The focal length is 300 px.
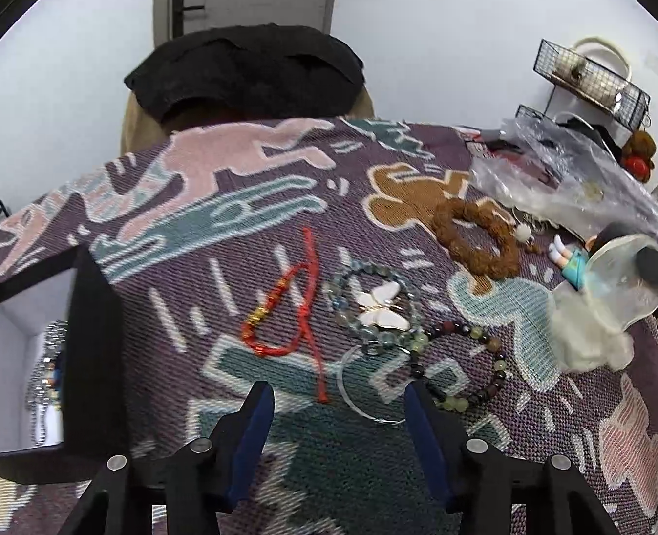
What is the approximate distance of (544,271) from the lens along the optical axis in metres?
0.24

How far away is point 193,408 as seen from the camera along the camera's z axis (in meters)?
0.13

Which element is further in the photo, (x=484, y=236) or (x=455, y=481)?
(x=484, y=236)

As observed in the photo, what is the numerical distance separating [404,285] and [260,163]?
212mm

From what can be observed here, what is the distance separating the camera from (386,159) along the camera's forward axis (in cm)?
34.1

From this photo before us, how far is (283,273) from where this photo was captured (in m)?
0.20

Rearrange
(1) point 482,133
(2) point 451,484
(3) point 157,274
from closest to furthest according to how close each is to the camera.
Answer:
1. (2) point 451,484
2. (3) point 157,274
3. (1) point 482,133

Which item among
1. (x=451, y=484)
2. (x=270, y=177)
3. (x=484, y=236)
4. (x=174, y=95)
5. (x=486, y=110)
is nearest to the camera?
(x=451, y=484)

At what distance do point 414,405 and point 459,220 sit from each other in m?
0.22

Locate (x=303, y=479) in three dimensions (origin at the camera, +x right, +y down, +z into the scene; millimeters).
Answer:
(-13, 97, 114)

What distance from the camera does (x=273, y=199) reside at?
26.2 cm

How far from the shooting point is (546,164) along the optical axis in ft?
0.96

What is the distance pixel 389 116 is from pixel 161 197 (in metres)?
1.14

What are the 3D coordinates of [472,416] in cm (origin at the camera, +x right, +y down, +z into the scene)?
(8.2, 8.2, 14.1)

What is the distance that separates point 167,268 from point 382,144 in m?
0.29

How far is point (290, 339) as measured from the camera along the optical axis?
0.17 m

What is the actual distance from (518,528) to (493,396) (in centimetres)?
8.5

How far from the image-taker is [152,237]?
0.22 metres

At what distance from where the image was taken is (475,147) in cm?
42.7

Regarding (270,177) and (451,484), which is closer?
(451,484)

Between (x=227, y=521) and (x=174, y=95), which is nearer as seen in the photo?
(x=227, y=521)

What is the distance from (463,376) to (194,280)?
186 millimetres

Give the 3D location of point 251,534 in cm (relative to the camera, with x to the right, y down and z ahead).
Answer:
(-3.7, 11.8, 9.2)
